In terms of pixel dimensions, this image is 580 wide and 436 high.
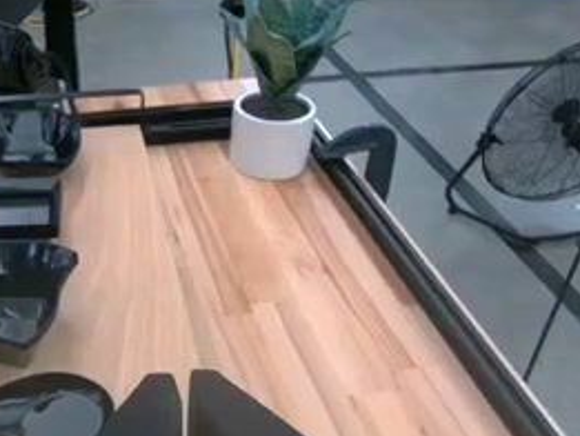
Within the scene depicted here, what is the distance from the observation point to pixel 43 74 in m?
0.820

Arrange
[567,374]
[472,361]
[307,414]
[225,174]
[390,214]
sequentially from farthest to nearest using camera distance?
[567,374] > [225,174] > [390,214] > [472,361] > [307,414]

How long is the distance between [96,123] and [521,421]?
0.609 meters

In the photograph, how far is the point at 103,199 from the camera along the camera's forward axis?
0.534 meters

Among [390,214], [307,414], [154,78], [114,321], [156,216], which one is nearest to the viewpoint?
[114,321]

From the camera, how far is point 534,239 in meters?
2.366

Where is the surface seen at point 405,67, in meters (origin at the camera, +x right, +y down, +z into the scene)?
(0.483, -0.661, 3.484)

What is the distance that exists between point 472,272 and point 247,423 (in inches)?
86.66

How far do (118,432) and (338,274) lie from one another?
668 millimetres

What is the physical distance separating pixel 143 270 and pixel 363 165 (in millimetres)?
512

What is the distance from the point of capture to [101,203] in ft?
1.742

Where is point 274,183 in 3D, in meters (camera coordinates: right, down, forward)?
(-0.022, -0.040, 0.878)

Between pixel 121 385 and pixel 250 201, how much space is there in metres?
0.472

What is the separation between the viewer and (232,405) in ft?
0.294

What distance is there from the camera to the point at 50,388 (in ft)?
1.139

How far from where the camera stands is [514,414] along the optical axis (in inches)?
23.51

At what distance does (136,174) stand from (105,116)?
0.411 metres

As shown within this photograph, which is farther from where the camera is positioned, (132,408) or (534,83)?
(534,83)

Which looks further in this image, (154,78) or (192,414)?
(154,78)

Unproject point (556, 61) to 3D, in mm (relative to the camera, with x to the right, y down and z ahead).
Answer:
(700, -420, 2229)

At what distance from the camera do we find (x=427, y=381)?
2.068 feet

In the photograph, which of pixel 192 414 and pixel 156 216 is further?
pixel 156 216

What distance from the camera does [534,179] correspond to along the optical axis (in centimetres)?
236.3
